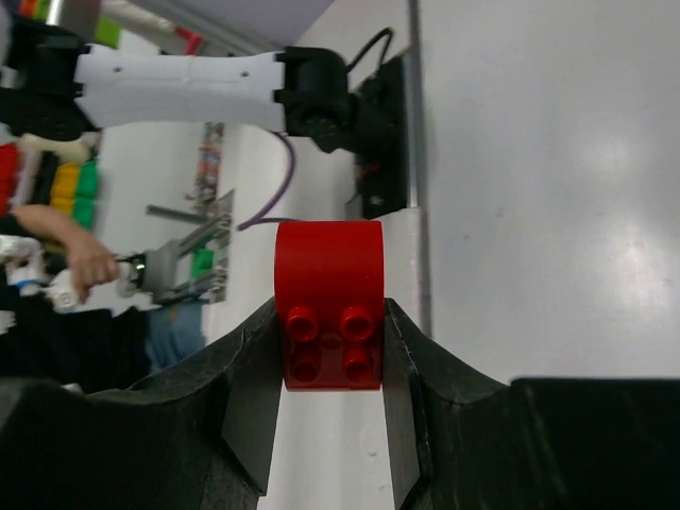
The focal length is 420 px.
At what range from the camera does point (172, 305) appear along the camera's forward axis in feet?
3.365

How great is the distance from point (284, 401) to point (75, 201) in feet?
6.335

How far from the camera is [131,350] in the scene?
1.010 meters

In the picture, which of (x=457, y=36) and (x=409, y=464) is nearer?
(x=409, y=464)

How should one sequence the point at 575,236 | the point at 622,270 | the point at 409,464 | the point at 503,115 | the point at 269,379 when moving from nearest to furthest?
the point at 409,464 < the point at 269,379 < the point at 622,270 < the point at 575,236 < the point at 503,115

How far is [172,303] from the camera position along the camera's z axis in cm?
103.3

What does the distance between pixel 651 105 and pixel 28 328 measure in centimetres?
120.9

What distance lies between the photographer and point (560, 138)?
33.9 cm

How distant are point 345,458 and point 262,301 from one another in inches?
12.07

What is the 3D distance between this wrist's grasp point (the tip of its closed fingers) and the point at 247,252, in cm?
67.1

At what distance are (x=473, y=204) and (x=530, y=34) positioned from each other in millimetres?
162

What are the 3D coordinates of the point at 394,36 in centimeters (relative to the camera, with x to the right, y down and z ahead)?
(6.0, -27.7, 53.2)

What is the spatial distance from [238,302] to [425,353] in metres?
0.726

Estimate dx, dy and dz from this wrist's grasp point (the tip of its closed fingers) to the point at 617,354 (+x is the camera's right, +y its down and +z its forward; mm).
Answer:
(188, 50, 131)

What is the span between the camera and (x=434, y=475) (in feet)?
0.205

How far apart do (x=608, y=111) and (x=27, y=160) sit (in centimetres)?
242.0

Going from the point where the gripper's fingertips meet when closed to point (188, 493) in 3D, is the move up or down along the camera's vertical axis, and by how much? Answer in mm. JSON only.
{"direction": "down", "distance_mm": 20}

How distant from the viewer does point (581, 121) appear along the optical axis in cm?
32.7

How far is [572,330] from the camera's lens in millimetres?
306

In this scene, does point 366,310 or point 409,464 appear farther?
point 366,310

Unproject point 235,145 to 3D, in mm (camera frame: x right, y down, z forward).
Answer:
(-253, -243, 939)

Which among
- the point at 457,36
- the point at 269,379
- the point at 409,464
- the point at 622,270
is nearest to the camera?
the point at 409,464

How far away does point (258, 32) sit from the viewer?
2.414 feet

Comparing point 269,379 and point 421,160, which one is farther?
point 421,160

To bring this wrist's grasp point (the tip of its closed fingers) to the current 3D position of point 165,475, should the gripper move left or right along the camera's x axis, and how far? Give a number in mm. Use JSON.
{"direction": "left", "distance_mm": 20}

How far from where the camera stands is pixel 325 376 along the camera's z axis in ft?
0.433

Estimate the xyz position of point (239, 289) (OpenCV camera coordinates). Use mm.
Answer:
(-205, 69, 791)
